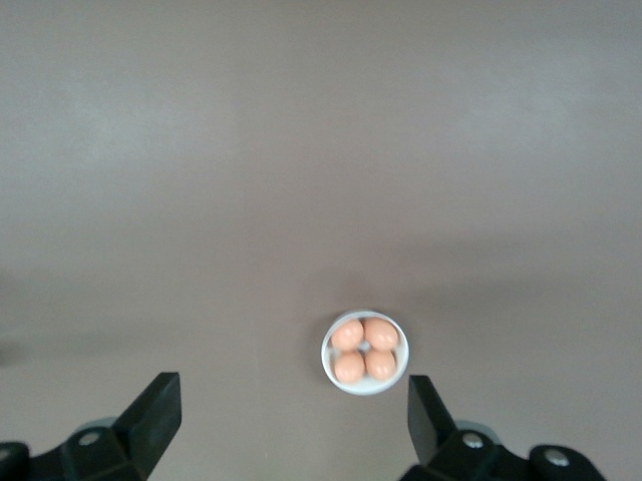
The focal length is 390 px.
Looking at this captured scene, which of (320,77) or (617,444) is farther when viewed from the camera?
(617,444)

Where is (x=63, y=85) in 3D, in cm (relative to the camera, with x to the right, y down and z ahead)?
(-32.5, -19.6, 48.1)

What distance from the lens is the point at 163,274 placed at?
53.3 cm

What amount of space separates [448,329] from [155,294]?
0.42m

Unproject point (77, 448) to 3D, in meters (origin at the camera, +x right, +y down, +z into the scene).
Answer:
(-0.064, 0.054, 0.100)

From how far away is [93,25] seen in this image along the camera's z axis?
0.47m

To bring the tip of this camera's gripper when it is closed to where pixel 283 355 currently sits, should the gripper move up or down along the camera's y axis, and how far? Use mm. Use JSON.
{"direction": "down", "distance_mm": 106}

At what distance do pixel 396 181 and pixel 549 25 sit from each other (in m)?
0.28

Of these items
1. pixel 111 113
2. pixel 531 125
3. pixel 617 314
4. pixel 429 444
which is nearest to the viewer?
pixel 429 444

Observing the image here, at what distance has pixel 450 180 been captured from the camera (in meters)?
0.53

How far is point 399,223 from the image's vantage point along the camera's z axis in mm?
540

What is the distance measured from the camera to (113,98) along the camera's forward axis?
1.598ft

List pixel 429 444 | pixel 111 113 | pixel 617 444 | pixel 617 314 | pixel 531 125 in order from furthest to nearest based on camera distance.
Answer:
1. pixel 617 444
2. pixel 617 314
3. pixel 531 125
4. pixel 111 113
5. pixel 429 444

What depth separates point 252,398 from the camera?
0.58 m

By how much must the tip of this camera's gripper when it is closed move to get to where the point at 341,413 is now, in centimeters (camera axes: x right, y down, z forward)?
(3.9, 20.3, 42.8)

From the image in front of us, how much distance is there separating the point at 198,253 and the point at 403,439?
0.43 metres

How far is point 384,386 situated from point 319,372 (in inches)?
3.95

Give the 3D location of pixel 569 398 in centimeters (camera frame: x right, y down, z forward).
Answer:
(39.0, 24.8, 61.0)

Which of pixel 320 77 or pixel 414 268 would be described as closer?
pixel 320 77

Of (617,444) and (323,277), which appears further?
(617,444)

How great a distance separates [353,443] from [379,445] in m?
0.04

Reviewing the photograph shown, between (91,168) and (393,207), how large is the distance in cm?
40.3

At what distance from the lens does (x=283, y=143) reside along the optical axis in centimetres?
51.1

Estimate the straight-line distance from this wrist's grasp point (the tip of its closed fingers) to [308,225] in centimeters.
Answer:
37.8

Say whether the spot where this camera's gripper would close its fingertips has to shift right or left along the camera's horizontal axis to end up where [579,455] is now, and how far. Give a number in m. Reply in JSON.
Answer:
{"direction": "right", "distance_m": 0.075}

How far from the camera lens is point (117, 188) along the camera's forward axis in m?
0.51

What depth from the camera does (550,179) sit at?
542mm
